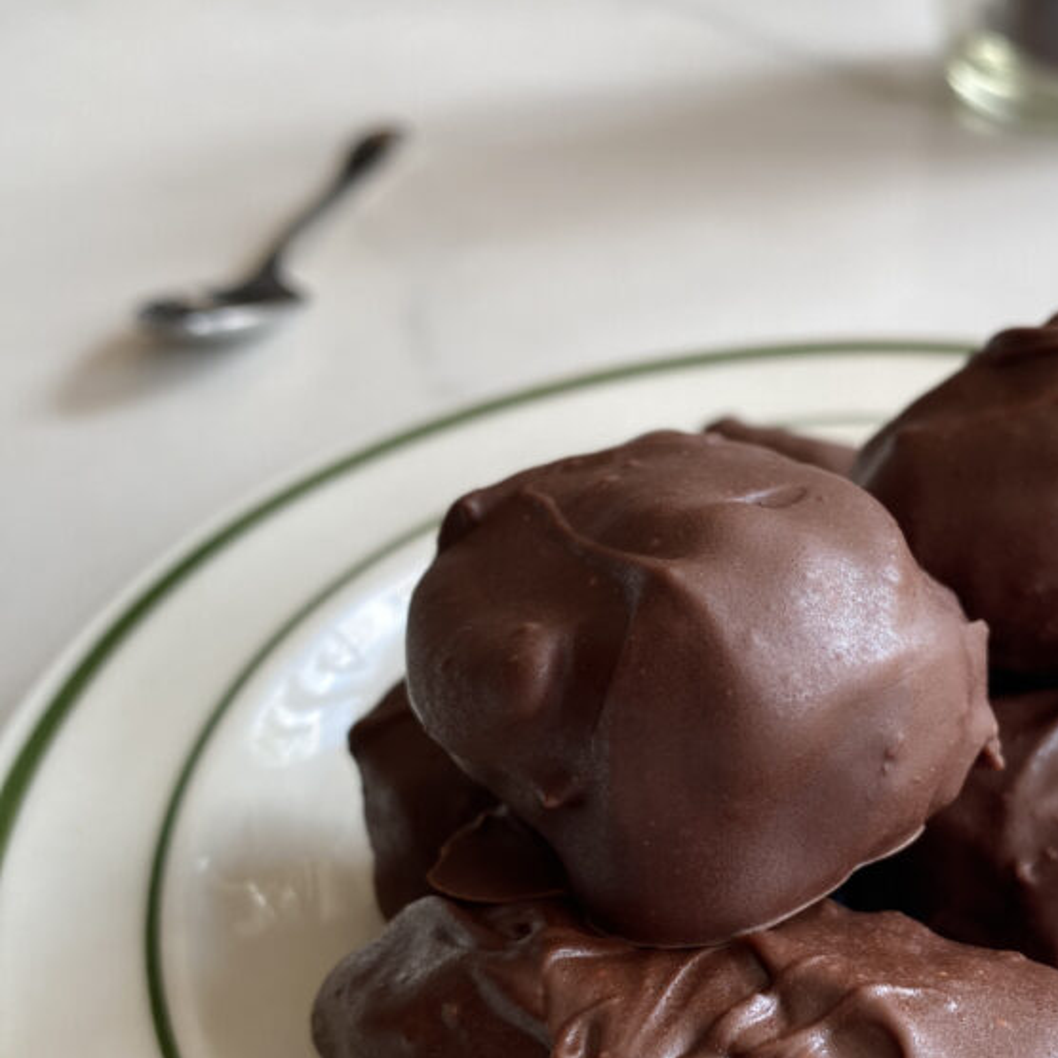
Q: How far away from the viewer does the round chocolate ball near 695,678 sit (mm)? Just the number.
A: 183
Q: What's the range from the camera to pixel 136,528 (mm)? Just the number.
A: 272
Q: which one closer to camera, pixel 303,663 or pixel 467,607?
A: pixel 467,607
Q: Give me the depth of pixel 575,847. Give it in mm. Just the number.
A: 188
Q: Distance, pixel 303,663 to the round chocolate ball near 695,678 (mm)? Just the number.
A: 59
